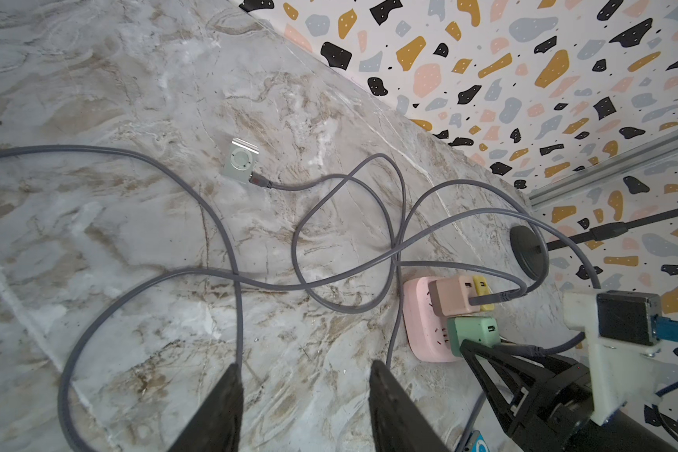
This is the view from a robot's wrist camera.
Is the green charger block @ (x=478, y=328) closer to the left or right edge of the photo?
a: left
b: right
b

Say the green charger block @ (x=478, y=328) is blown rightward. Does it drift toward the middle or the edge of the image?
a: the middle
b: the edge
b

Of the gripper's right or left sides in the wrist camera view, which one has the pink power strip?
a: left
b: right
b

